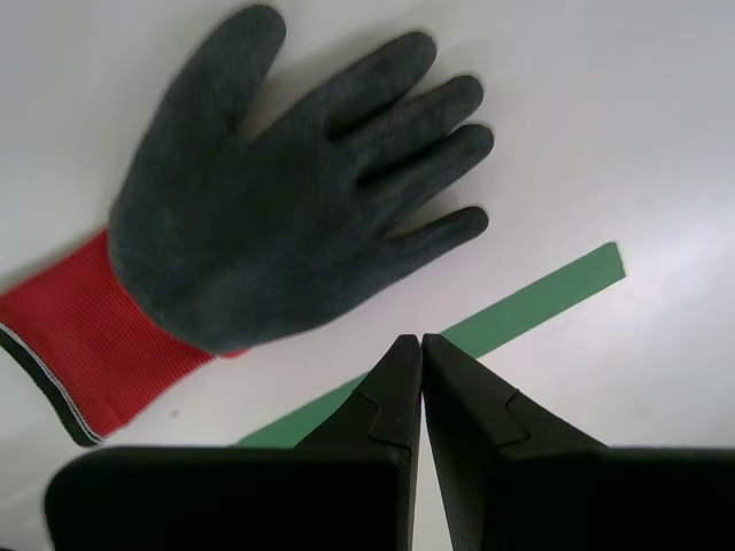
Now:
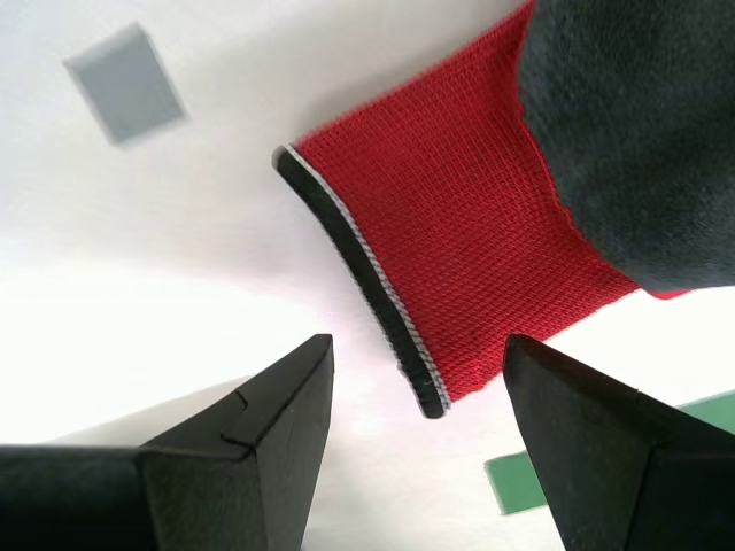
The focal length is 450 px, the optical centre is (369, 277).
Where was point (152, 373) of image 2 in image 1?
out of view
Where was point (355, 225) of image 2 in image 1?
[24, 346]
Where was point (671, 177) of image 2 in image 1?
[188, 299]
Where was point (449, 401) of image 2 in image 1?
[98, 436]
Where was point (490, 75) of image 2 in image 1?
[99, 256]
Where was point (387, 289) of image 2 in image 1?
[49, 379]
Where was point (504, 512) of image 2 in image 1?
hidden
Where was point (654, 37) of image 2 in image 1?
[157, 240]
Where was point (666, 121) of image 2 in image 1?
[177, 275]
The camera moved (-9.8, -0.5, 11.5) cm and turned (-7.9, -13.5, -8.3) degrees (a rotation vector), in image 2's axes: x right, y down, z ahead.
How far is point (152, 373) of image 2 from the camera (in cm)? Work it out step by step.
In image 1: out of view, so can't triangulate
Depth by eye ≈ 15.2 cm
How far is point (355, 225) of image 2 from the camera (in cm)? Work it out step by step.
In image 1: (24, 346)
Lens distortion: small
Without the rotation = (24, 346) rotated by (7.9, 13.5, 8.3) degrees = (169, 242)
Parallax in x = 169 - 355 = -186 px
Pixels from centre = 169 - 369 = -200 px
Depth = (focal length × move right - pixels from centre × move ahead) / parallax = (450 × (-9.8) - (-200) × 11.5) / (-186) = (-4410 - (-2300)) / (-186) = -2110 / (-186) = 11.3 cm
